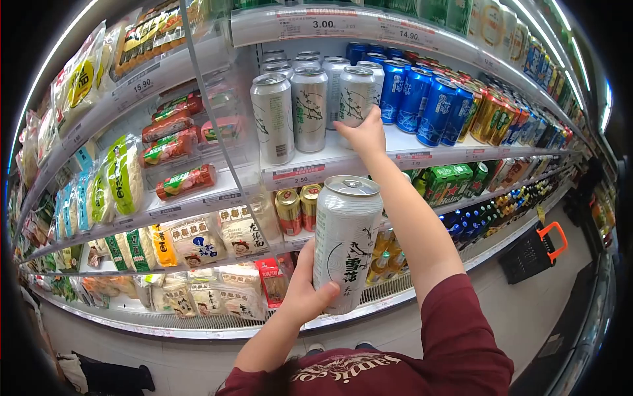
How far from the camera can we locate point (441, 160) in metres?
0.437

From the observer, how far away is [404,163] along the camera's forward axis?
41.9 cm

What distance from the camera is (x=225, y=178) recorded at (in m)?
0.401

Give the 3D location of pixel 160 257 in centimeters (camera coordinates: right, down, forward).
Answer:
(-54.9, 17.3, 53.1)

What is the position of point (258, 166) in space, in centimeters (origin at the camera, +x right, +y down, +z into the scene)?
(-11.9, -7.9, 37.8)

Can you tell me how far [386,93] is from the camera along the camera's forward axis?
1.350ft

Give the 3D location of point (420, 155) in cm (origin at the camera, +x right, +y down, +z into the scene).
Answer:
(23.2, -12.0, 41.7)

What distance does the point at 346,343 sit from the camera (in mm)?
1083

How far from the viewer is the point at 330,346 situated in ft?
3.478

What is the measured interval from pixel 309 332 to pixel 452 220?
0.924 meters

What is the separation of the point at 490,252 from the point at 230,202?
1490mm

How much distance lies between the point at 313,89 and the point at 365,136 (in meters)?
0.121

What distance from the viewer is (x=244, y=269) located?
75.4 centimetres

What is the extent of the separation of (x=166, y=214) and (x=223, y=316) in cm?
65.7

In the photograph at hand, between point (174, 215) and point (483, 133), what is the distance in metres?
0.873

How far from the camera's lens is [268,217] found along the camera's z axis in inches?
21.36

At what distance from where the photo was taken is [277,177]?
1.229ft
